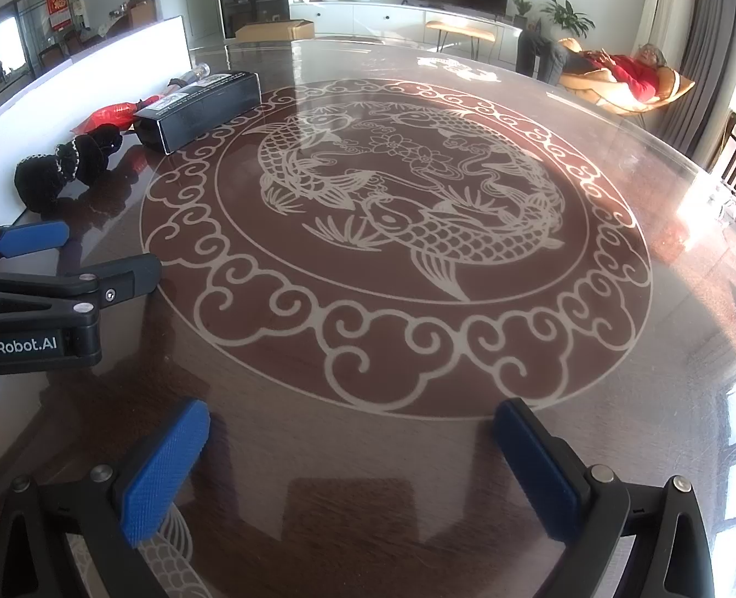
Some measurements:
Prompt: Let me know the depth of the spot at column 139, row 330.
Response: about 12.6 cm

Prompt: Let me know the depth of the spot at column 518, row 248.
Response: about 16.4 cm

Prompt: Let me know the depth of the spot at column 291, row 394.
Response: about 11.6 cm

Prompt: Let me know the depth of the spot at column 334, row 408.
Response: about 11.4 cm

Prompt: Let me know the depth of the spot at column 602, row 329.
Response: about 13.7 cm

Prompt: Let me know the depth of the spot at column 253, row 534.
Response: about 8.6 cm

